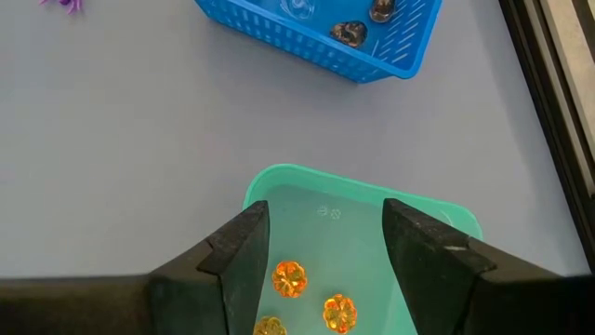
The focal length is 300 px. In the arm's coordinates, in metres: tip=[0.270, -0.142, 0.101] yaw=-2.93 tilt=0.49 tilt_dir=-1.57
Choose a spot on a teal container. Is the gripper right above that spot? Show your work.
Teal container: at (325, 206)
Going straight down, the gripper lands at: (295, 213)
Offset right in the picture ~ 0.021 m
Offset up in the picture ~ 0.005 m
Picture right, in the arm's axes = (cos(yaw), sin(yaw)) = (cos(-2.93), sin(-2.93)) = (-0.978, -0.210)
Picture up, in the arm's axes = (-sin(yaw), cos(yaw)) = (0.210, -0.978)
Move = offset right * picture right + offset up * picture up = 0.021 * (-0.978, -0.210) + 0.005 * (0.210, -0.978) = (-0.019, -0.009) m
Target = tip + move = (0.270, -0.142) + (-0.019, -0.009) = (0.251, -0.151) m
Length of the move = sqrt((-0.019)**2 + (-0.009)**2) = 0.021 m
Lined up (within 0.02 m)? 0.021 >= 0.02, so no
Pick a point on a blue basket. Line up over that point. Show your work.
Blue basket: at (292, 23)
Going straight down, the gripper lands at: (295, 213)
Offset right in the picture ~ -0.009 m
Offset up in the picture ~ 0.103 m
Picture right, in the arm's axes = (cos(yaw), sin(yaw)) = (cos(-2.93), sin(-2.93)) = (-0.978, -0.210)
Picture up, in the arm's axes = (-sin(yaw), cos(yaw)) = (0.210, -0.978)
Move = offset right * picture right + offset up * picture up = -0.009 * (-0.978, -0.210) + 0.103 * (0.210, -0.978) = (0.030, -0.099) m
Target = tip + move = (0.270, -0.142) + (0.030, -0.099) = (0.300, -0.241) m
Length of the move = sqrt(0.030**2 + (-0.099)**2) = 0.103 m
Lined up before the move (within 0.02 m)? 0.103 >= 0.02, so no
